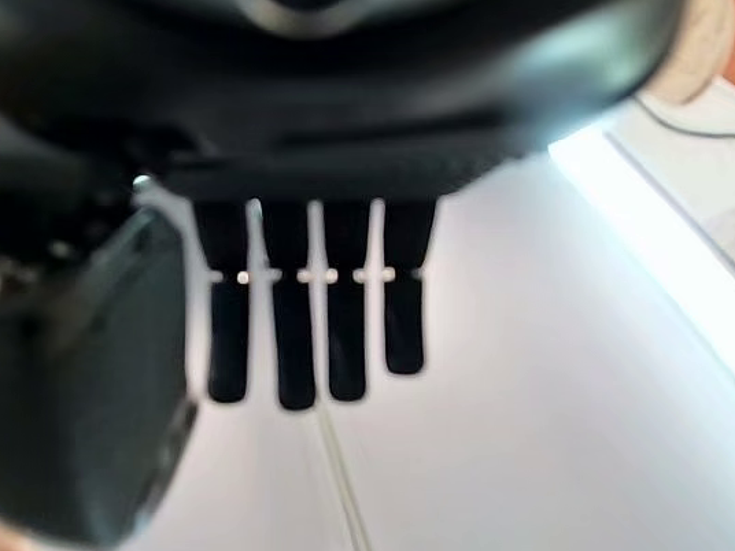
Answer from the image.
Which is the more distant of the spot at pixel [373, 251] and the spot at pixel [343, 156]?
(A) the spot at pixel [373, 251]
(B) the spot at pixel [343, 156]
(A) the spot at pixel [373, 251]
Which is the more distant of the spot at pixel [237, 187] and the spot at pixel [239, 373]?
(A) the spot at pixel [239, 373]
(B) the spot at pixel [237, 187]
(A) the spot at pixel [239, 373]
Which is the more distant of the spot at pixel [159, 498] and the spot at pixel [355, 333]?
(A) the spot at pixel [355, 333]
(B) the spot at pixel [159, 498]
(A) the spot at pixel [355, 333]
